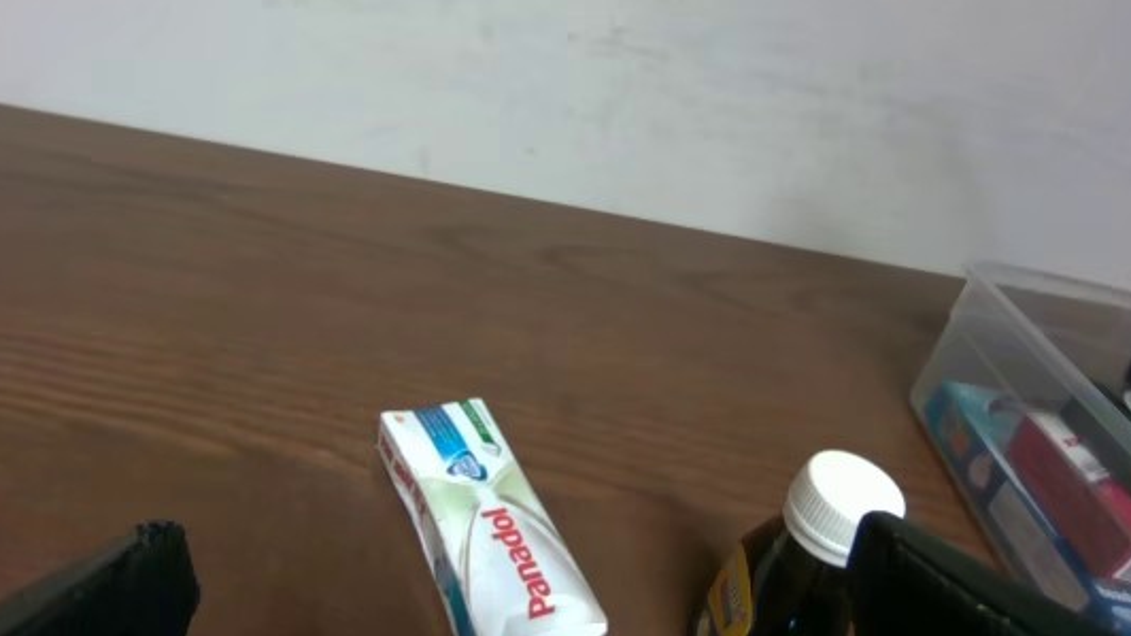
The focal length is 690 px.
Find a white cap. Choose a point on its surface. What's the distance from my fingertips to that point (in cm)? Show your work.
Where the fingertips would meet: at (500, 552), depth ≈ 9.5 cm
White cap: at (842, 488), depth ≈ 20.7 cm
Forward = object depth - fingertip depth = 20.7 - 9.5 = 11.2 cm
Right of the fingertips ≈ 10.2 cm
Down from the fingertips ≈ 2.1 cm
Straight-line distance = √(forward² + right² + down²) = √(11.2² + 10.2² + 2.1²) = 15.3 cm
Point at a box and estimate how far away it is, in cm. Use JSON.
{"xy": [974, 415], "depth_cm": 39.0}
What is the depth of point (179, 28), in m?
0.555
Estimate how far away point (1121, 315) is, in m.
0.412
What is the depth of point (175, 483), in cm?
30.0
